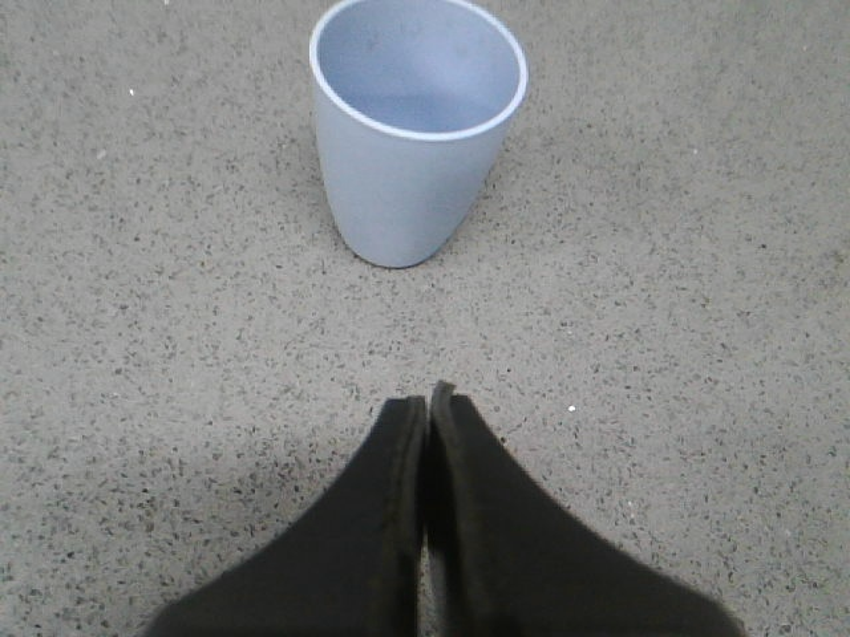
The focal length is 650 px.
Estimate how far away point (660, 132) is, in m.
0.385
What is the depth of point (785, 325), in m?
0.327
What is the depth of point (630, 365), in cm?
30.3
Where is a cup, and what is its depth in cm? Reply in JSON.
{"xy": [420, 80], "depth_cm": 28.5}
